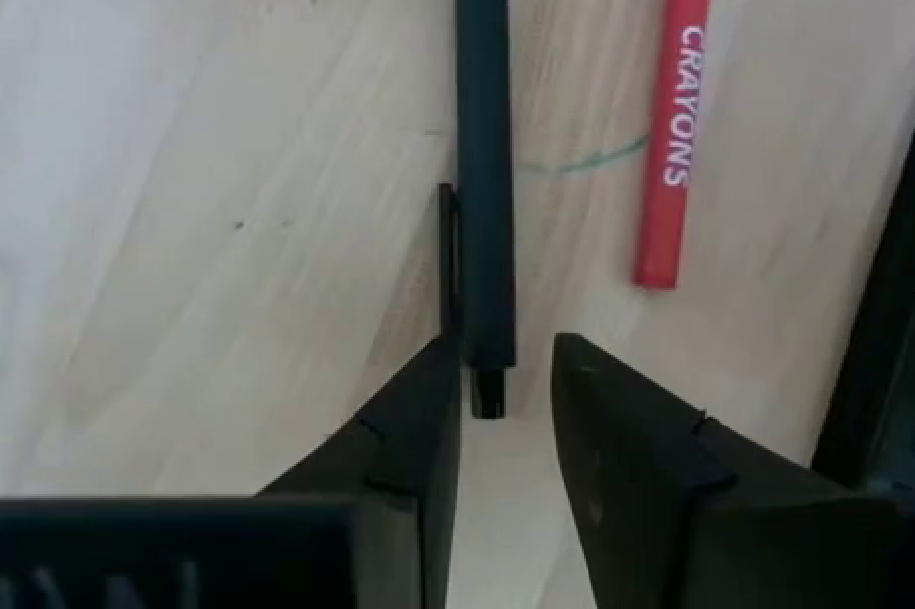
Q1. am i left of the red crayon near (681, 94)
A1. yes

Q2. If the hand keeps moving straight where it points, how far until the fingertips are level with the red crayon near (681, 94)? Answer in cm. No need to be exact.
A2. 3

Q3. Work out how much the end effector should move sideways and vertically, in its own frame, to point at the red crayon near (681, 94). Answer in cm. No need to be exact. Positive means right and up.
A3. 4, 4

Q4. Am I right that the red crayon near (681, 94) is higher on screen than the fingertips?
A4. yes

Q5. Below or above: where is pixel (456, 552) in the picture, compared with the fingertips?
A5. below

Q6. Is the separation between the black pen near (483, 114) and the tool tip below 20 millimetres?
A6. no

